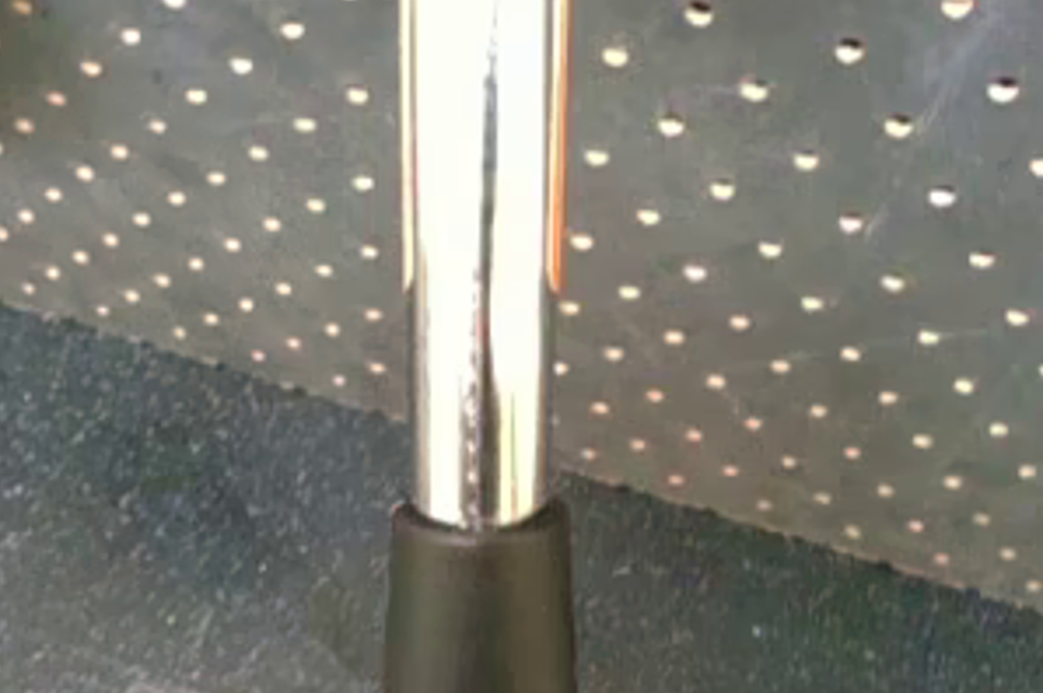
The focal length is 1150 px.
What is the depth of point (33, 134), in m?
0.286
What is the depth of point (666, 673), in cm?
32.1
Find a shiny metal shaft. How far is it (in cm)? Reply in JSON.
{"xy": [470, 64], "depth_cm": 6.8}
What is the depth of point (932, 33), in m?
0.184
